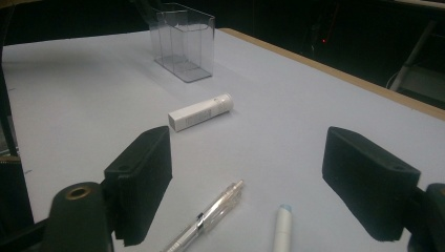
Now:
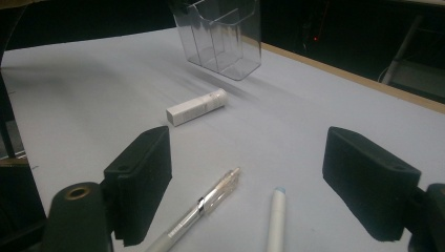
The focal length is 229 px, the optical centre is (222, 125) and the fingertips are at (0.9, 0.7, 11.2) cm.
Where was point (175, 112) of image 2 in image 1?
[178, 117]
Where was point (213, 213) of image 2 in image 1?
[213, 231]
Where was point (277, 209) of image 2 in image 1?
[283, 230]
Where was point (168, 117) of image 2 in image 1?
[170, 121]
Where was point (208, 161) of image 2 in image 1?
[210, 171]
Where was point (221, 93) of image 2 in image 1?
[227, 98]
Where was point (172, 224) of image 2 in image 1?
[169, 243]
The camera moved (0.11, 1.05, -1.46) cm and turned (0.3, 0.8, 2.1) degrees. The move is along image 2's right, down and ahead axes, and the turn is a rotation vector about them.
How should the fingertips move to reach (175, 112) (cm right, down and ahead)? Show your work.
Match in image 1: (178, 117)
Lens distortion: small
Without the rotation = (178, 117) rotated by (-0.3, -0.8, -2.1) degrees = (174, 120)
Shift in y = 120 − 112 = 8 px, too small to triangulate
Estimated depth ≈ 29.0 cm
Right of the camera = (x − centre x) × depth / focal length = (175 − 222) × 29.0 / 229 = -6.0 cm
Down from the camera = (y − centre y) × depth / focal length = (112 − 125) × 29.0 / 229 = -1.6 cm
Offset = (right, down, depth) − fingertips = (-6.0, -1.6, 29.0) − (0.9, 0.7, 11.2) = (-6.9, -2.3, 17.8) cm
Would closing now pinch that exact spot? no
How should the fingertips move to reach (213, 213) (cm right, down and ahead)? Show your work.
Match in image 1: (213, 231)
Lens distortion: small
Without the rotation = (213, 231) rotated by (-0.3, -0.8, -2.1) degrees = (214, 233)
Shift in y = 233 − 213 = 20 px
Pixels from centre = 233 − 125 = 108 px
Depth = (focal length × move down − pixels from centre × move ahead) / shift = (229 × 1.05 − 108 × (-1.46)) / 20 = (240.45 − (-157.68)) / 20 = 398.13 / 20 = 19.9 cm
Right of the camera = (x − centre x) × depth / focal length = (213 − 222) × 19.9 / 229 = -0.8 cm
Down from the camera = (y − centre y) × depth / focal length = (213 − 125) × 19.9 / 229 = 7.6 cm
Offset = (right, down, depth) − fingertips = (-0.8, 7.6, 19.9) − (0.9, 0.7, 11.2) = (-1.7, 6.9, 8.7) cm
Would closing now pinch that exact spot? no
